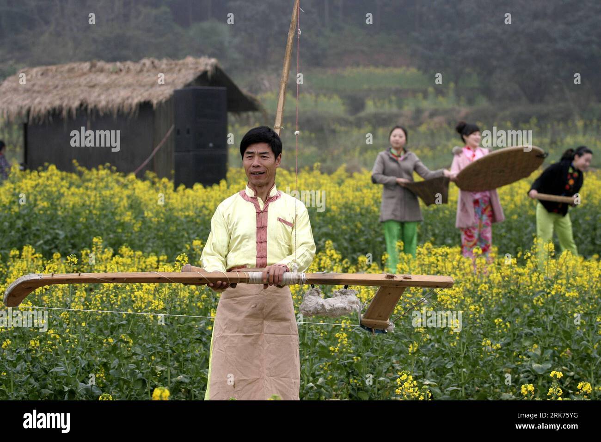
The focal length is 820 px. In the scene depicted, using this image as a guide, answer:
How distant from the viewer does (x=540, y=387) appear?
5.27 metres

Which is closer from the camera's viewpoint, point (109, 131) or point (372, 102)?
point (109, 131)

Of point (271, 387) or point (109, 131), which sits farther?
point (109, 131)

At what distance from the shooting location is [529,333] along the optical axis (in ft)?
19.3

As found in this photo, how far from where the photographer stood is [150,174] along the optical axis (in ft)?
53.4

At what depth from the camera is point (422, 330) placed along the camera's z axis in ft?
18.8

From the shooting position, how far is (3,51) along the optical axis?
1449 inches

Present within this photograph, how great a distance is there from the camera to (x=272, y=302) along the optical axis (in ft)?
13.2

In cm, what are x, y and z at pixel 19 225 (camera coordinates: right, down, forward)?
(-321, 5, 942)

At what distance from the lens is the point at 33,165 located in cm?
1917

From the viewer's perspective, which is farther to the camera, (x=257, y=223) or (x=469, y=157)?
(x=469, y=157)

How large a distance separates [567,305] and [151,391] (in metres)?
3.17

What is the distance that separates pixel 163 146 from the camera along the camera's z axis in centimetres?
1711

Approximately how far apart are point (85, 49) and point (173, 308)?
33.2 meters

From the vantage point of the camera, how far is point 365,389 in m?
5.29

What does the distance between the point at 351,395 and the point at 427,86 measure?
100.0 feet

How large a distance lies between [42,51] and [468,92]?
1906cm

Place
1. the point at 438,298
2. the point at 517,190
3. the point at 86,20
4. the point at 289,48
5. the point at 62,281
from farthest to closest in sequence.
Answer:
the point at 86,20, the point at 517,190, the point at 438,298, the point at 289,48, the point at 62,281

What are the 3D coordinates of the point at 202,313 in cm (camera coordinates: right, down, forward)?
(-71, 67, 598)

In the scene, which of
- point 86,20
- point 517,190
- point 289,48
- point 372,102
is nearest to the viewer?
point 289,48

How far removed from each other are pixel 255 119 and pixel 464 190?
22.6 metres

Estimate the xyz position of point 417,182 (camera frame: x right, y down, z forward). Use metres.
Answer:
(1.20, -0.39, 8.46)

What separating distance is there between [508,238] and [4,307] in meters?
7.18
